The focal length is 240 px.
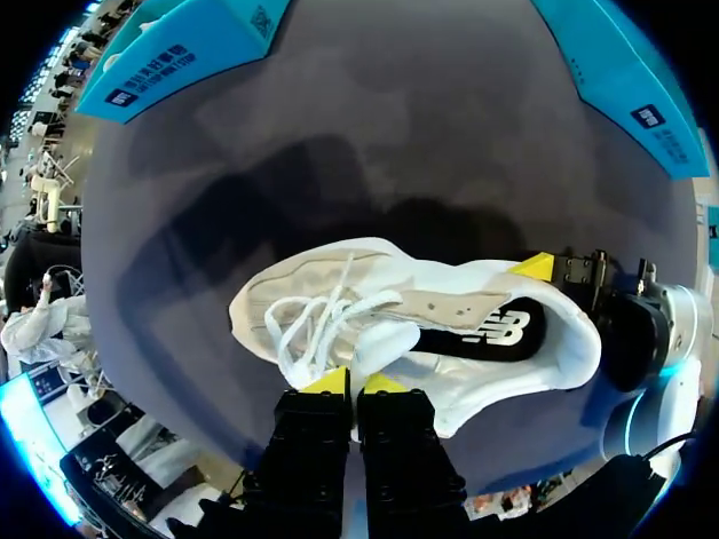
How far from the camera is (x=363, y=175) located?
206 mm

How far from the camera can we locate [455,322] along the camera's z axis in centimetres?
11.0

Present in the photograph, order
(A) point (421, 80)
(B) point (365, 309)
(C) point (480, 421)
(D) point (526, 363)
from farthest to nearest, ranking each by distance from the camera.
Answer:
(C) point (480, 421), (A) point (421, 80), (D) point (526, 363), (B) point (365, 309)

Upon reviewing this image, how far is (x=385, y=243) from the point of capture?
0.660 ft

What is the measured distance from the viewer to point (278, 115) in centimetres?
20.6

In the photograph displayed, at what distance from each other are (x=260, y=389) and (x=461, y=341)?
0.235 m

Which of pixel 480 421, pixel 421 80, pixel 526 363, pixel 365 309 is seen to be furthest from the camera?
pixel 480 421

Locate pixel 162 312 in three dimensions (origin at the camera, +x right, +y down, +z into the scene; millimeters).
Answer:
(-287, 62, 262)

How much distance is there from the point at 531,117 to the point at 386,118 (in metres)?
0.164

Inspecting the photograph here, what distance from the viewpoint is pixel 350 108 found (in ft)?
0.647

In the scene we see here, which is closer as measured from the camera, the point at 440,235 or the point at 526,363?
the point at 526,363

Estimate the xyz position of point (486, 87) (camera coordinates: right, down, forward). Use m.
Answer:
(0.134, -0.192, 0.175)

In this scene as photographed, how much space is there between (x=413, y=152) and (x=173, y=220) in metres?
0.292

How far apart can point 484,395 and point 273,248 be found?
22.0 centimetres

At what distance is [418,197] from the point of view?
7.99 inches

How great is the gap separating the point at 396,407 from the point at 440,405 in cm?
7.1

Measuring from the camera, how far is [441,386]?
0.139 meters

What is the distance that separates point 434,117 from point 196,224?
0.281 m

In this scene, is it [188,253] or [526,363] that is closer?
[526,363]

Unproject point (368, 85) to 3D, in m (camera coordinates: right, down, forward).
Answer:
(0.009, -0.185, 0.191)

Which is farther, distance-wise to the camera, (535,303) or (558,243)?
(558,243)

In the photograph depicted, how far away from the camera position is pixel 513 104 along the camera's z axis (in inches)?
6.82

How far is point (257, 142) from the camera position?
0.213 meters
